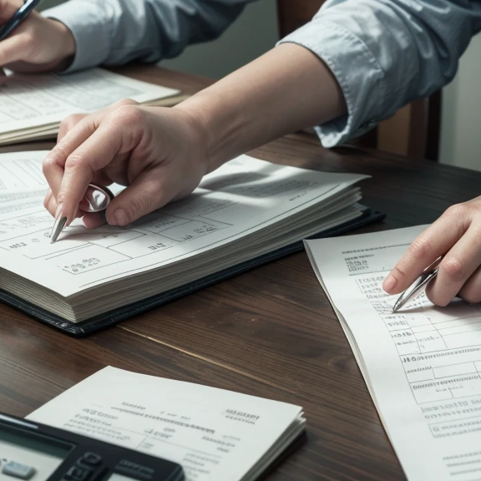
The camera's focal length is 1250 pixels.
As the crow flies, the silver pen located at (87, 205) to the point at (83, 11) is 47.7 centimetres.
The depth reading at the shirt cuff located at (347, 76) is 100.5 centimetres.
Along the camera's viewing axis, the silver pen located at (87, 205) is 83.4 centimetres out.
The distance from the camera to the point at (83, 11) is 125.8 centimetres.
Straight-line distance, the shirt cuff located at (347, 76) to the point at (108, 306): 34.3 centimetres.
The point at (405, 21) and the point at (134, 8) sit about 36.6 centimetres from each other.
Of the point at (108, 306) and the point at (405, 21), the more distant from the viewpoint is the point at (405, 21).
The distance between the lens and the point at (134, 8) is 129.8 centimetres.
